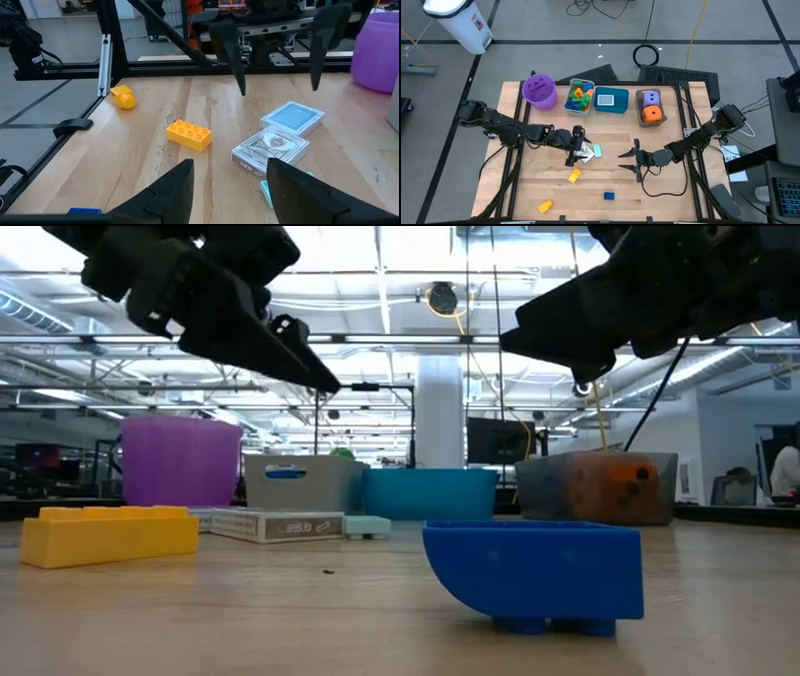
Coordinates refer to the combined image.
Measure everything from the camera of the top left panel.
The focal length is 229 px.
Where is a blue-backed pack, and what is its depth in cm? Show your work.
Position in the image: (293, 116)
Opposite edges: (268, 113), (320, 123)
Apparent size = √((320 − 268)² + (123 − 113)²) = 53 px
True size ≈ 8.5 cm
Distance from the camera = focal length × true size / apparent size = 229 × 8.5 / 53 = 36.7 cm
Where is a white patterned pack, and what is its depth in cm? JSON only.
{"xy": [270, 149], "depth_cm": 29.9}
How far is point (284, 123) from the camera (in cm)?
35.0
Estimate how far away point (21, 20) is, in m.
0.54
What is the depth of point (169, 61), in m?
0.61
